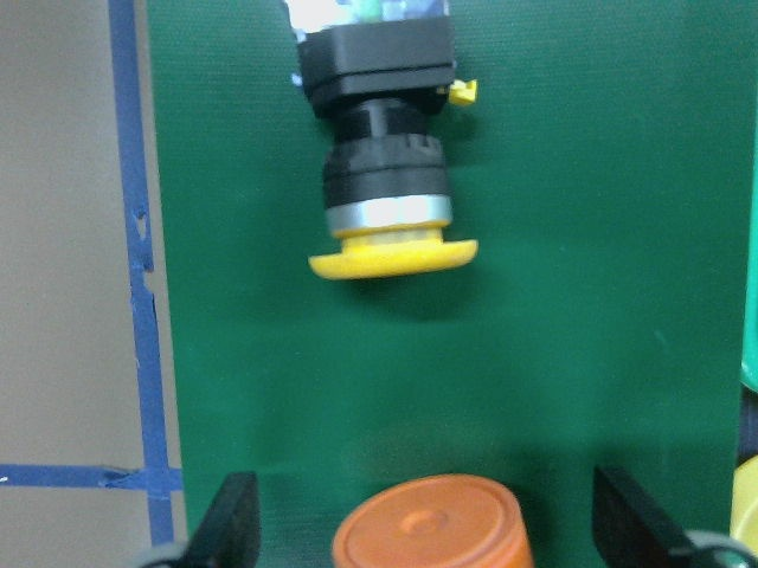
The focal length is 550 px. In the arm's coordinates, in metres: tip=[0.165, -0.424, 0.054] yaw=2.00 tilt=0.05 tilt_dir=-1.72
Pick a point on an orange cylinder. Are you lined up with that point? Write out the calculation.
Orange cylinder: at (429, 525)
Where the gripper would land: (421, 482)
Gap right in the picture ≈ 0.001 m
Gap up in the picture ≈ 0.002 m
Picture right, in the arm's axes = (cos(yaw), sin(yaw)) = (cos(2.00), sin(2.00)) = (-0.416, 0.909)
Picture up, in the arm's axes = (-sin(yaw), cos(yaw)) = (-0.909, -0.416)
Move = gap right × picture right + gap up × picture up = 0.001 × (-0.416, 0.909) + 0.002 × (-0.909, -0.416) = (-0.002, 0.000) m
New position = tip + move = (0.165, -0.424) + (-0.002, 0.000) = (0.163, -0.424) m
Distance to move = √((-0.002)² + 0.000²) = 0.002 m
Lined up (within 0.02 m)? 0.002 < 0.02, so yes
